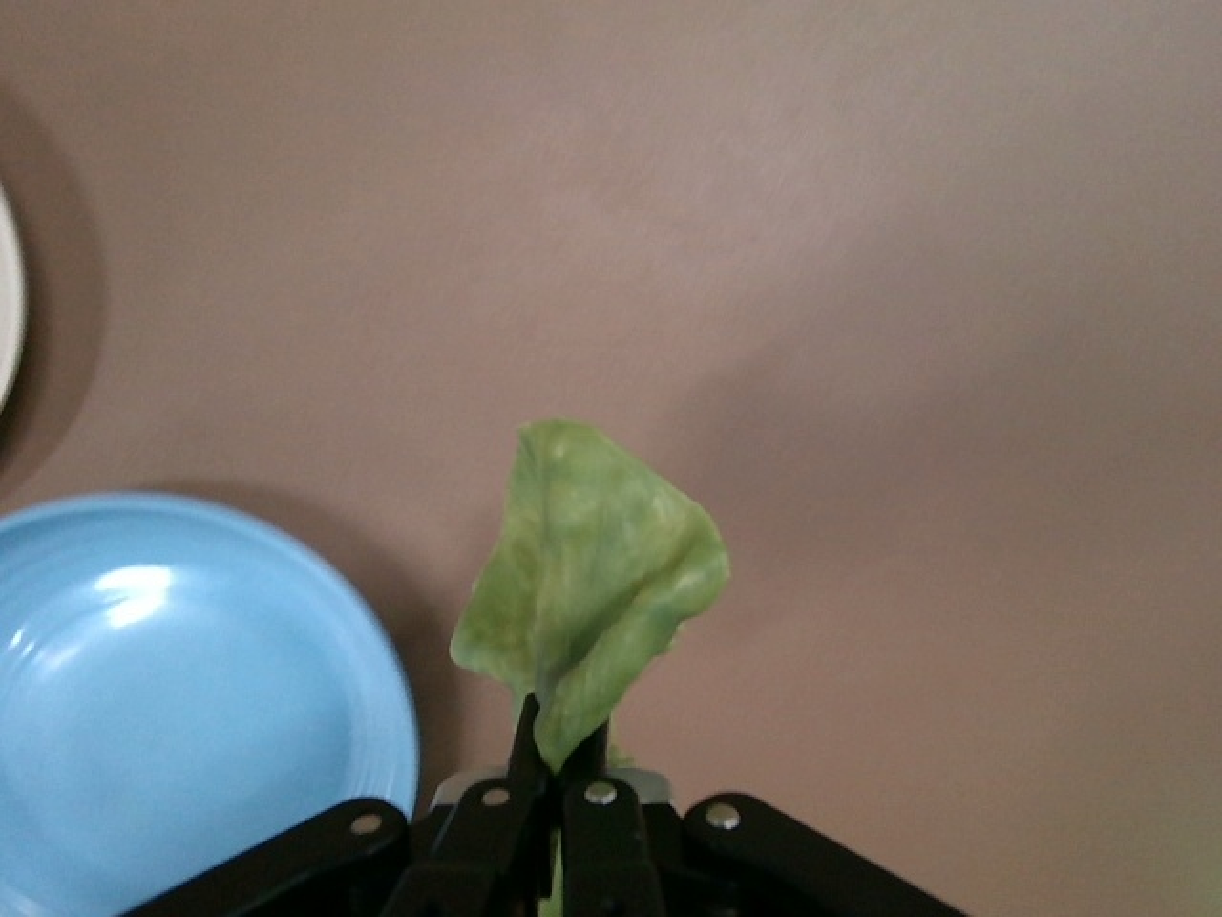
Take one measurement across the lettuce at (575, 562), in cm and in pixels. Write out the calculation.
Actual size ≈ 5.5 cm
Edges: (478, 672), (654, 473)
Size in pixels = √((654 - 478)² + (672 - 473)²) = 266 px
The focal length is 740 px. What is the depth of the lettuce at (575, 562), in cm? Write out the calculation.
Distance from the camera = focal length × actual size / size in pixels = 740 × 5.5 / 266 = 15.3 cm
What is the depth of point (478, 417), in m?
0.294
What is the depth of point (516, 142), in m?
0.288
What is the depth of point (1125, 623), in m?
0.337
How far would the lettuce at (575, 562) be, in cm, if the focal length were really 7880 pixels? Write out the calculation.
Distance from the camera = focal length × actual size / size in pixels = 7880 × 5.5 / 266 = 162.9 cm
